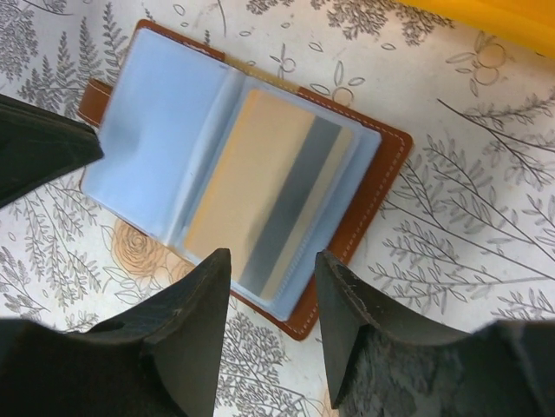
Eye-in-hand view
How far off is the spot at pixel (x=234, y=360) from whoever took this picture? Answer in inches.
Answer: 7.5
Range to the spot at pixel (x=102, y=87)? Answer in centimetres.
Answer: 20.2
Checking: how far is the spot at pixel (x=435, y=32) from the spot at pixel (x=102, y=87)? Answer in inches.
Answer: 6.6
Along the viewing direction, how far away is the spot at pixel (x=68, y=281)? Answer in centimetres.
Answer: 23.1
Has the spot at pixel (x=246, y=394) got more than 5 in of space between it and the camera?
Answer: yes
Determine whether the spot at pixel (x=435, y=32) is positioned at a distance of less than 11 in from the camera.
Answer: yes
